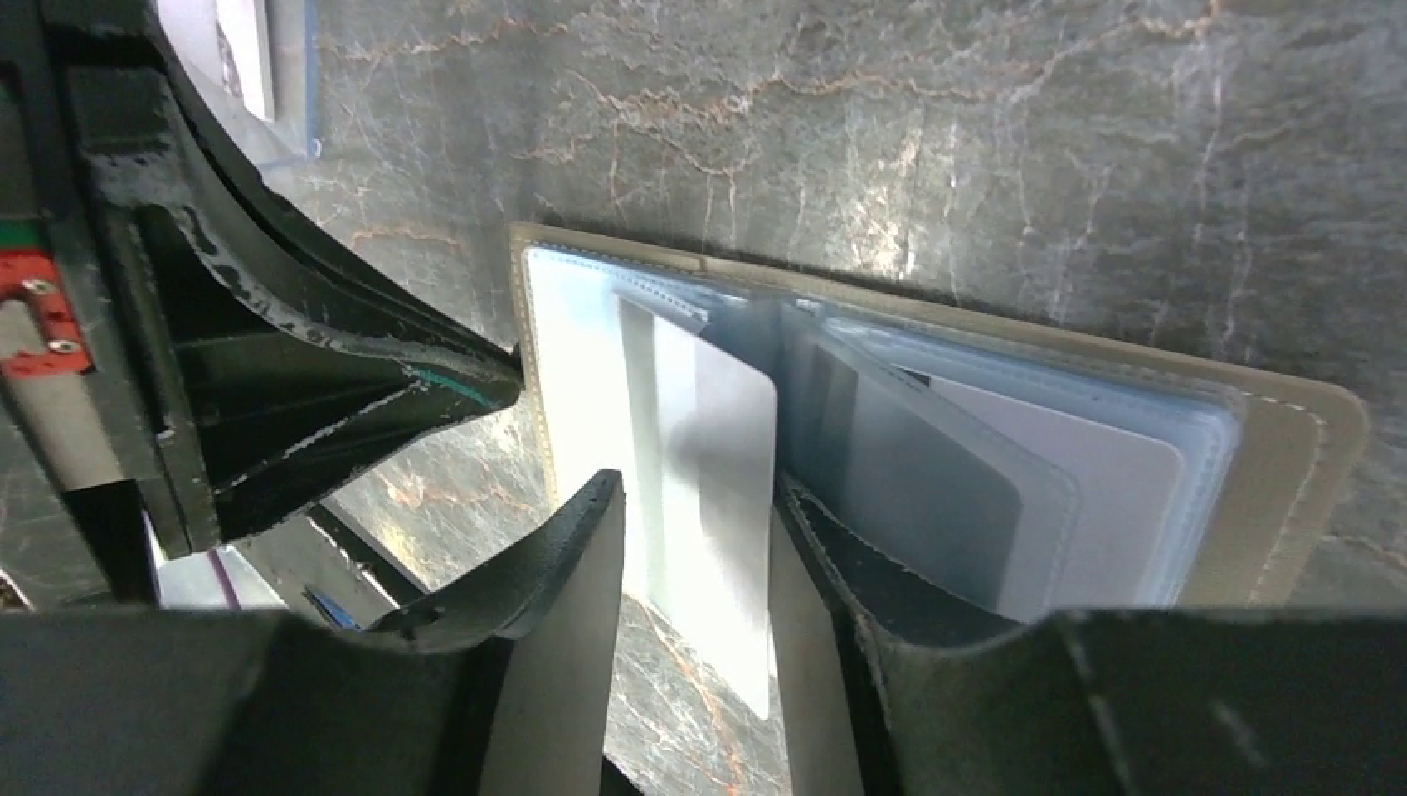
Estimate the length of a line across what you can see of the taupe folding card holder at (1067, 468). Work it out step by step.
Actual size ≈ 16.3 cm
Edges: (536, 419), (1302, 564)
Size in pixels = √((1302 − 536)² + (564 − 419)²) = 780 px
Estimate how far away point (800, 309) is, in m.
0.133
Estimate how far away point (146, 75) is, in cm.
9.2
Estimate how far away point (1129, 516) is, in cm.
10.7
